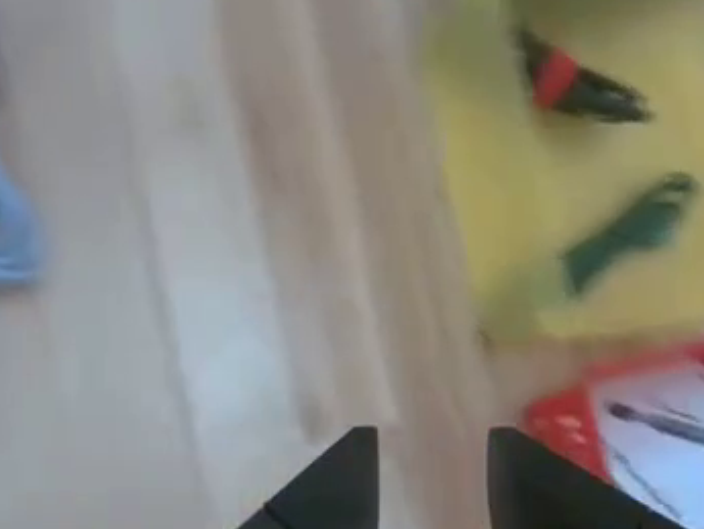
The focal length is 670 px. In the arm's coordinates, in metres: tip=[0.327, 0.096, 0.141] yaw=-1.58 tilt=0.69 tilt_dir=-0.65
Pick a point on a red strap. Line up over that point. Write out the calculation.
Red strap: at (558, 76)
Going straight down, the gripper lands at: (210, 453)
Gap right in the picture ≈ 0.164 m
Gap up in the picture ≈ 0.191 m
Picture right, in the arm's axes = (cos(yaw), sin(yaw)) = (cos(-1.58), sin(-1.58)) = (-0.009, -1.000)
Picture up, in the arm's axes = (-sin(yaw), cos(yaw)) = (1.000, -0.009)
Move = gap right × picture right + gap up × picture up = 0.164 × (-0.009, -1.000) + 0.191 × (1.000, -0.009) = (0.190, -0.166) m
Target = tip + move = (0.327, 0.096) + (0.190, -0.166) = (0.517, -0.070) m
Length of the move = √(0.190² + (-0.166)²) = 0.252 m
Lined up before moving (within 0.02 m)? 0.252 ≥ 0.02, so no
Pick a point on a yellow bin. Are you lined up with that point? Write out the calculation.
Yellow bin: at (692, 33)
Going straight down, the gripper lands at: (210, 453)
Gap right in the picture ≈ 0.292 m
Gap up in the picture ≈ 0.264 m
Picture right, in the arm's axes = (cos(yaw), sin(yaw)) = (cos(-1.58), sin(-1.58)) = (-0.009, -1.000)
Picture up, in the arm's axes = (-sin(yaw), cos(yaw)) = (1.000, -0.009)
Move = gap right × picture right + gap up × picture up = 0.292 × (-0.009, -1.000) + 0.264 × (1.000, -0.009) = (0.261, -0.294) m
Target = tip + move = (0.327, 0.096) + (0.261, -0.294) = (0.588, -0.198) m
Length of the move = √(0.261² + (-0.294)²) = 0.393 m
Lined up (within 0.02 m)? 0.393 ≥ 0.02, so no
